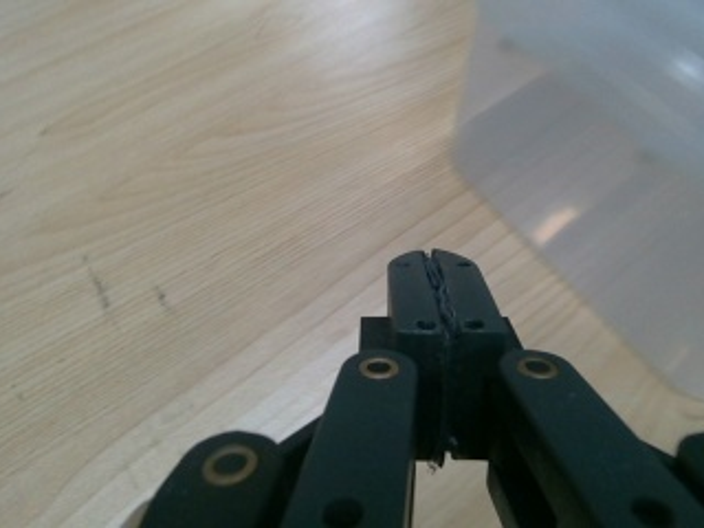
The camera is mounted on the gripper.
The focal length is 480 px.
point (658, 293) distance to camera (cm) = 19
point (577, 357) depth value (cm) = 19
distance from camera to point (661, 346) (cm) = 19
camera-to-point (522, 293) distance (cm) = 21
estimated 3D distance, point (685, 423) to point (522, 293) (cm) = 8
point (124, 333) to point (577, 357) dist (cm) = 19
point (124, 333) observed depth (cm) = 20
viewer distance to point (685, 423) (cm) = 18
